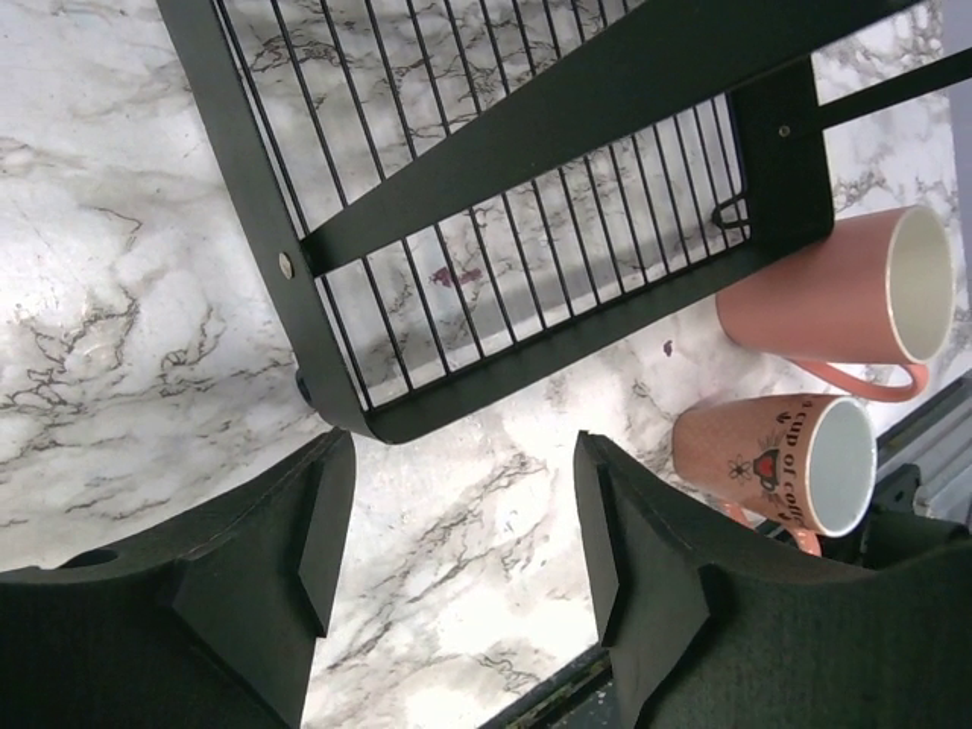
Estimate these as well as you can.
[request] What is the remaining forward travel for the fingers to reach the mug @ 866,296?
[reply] 13.2 cm.
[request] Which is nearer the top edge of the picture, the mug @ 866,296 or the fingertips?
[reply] The mug @ 866,296.
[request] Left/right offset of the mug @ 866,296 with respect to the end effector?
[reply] 19.1 cm to the right.
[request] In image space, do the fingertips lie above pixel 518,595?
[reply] Yes.
